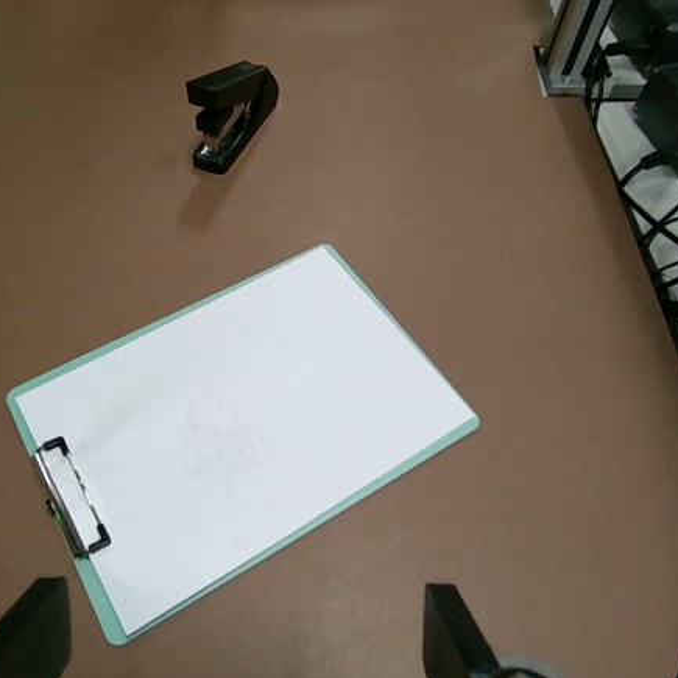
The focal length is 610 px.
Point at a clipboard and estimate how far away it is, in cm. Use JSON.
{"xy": [203, 440], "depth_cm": 45.8}
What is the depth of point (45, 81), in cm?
69.6
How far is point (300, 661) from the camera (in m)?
0.381
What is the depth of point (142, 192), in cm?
60.1
